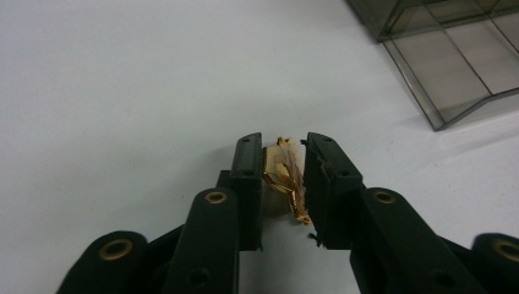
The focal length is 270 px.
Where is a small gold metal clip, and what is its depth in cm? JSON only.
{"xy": [282, 174], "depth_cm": 9.7}
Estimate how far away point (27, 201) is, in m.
0.115
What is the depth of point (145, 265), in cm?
5.7
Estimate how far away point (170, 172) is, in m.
0.122
